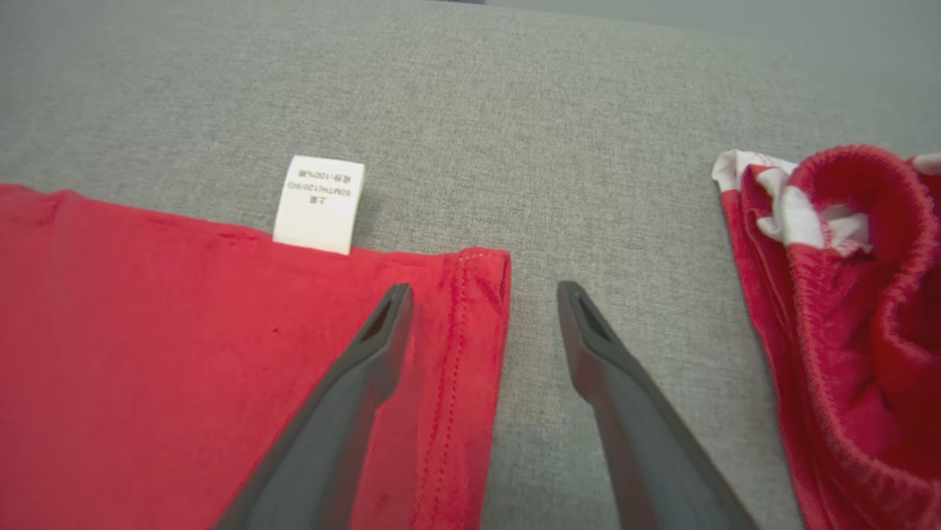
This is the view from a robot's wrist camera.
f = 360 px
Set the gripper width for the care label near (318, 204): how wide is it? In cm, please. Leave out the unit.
2.7
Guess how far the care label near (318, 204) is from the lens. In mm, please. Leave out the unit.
125
